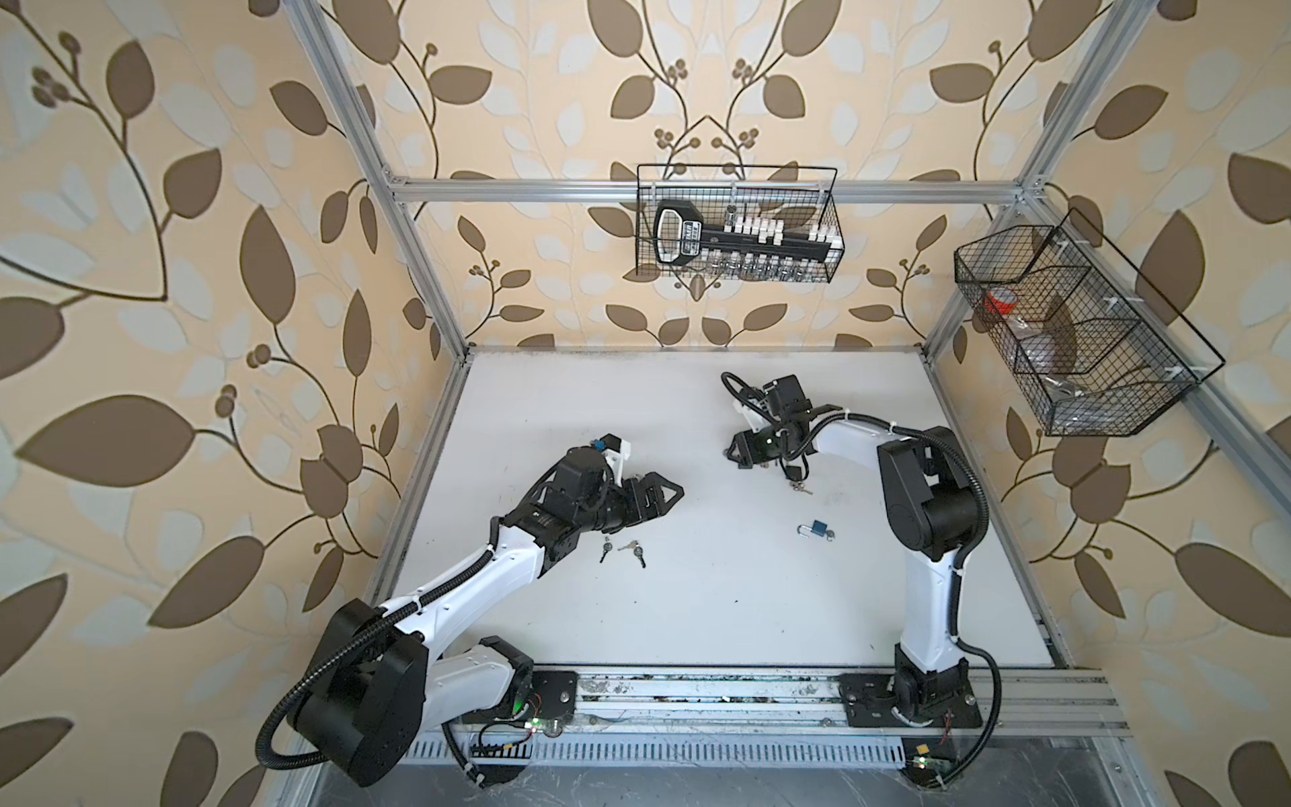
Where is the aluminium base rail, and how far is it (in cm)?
(628, 715), 74.3 cm
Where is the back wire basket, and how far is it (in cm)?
(732, 223), 83.5 cm
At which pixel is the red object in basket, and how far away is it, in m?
(1001, 300), 0.898 m
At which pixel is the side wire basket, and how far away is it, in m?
(1095, 352), 0.743 m
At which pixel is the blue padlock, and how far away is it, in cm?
(815, 529), 92.7 cm
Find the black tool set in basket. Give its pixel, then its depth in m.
(681, 235), 0.859 m
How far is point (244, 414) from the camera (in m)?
0.647
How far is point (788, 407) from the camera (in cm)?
84.5
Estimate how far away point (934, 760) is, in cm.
71.1
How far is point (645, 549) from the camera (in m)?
0.912
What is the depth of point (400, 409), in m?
1.016
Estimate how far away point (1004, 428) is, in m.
1.013
